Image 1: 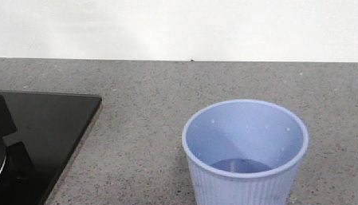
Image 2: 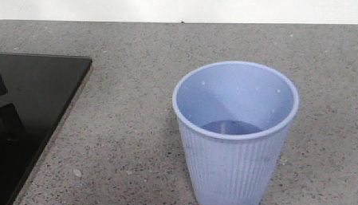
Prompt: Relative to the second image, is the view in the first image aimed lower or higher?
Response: higher

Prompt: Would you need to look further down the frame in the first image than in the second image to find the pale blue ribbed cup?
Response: yes

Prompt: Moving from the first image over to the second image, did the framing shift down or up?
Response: down

